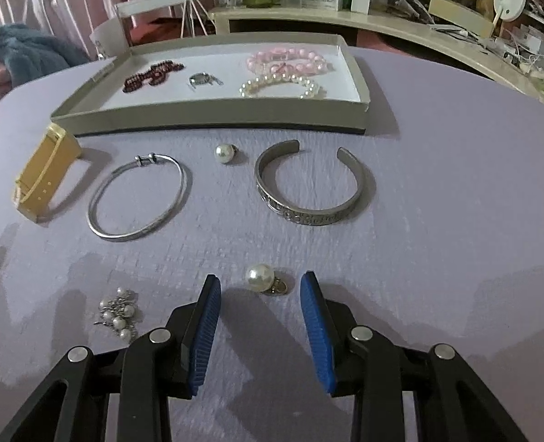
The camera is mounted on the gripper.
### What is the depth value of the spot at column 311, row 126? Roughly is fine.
~203 mm

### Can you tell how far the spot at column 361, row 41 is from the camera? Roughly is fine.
~596 mm

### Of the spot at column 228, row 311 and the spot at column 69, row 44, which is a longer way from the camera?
the spot at column 69, row 44

